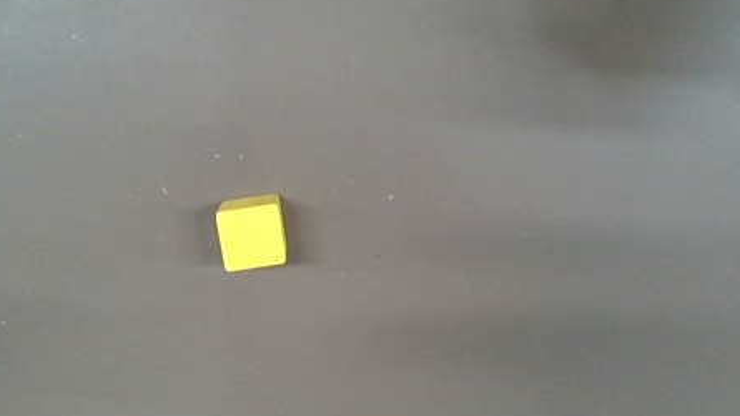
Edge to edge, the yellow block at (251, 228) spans 5.0cm.
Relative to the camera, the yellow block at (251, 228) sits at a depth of 50.7cm.
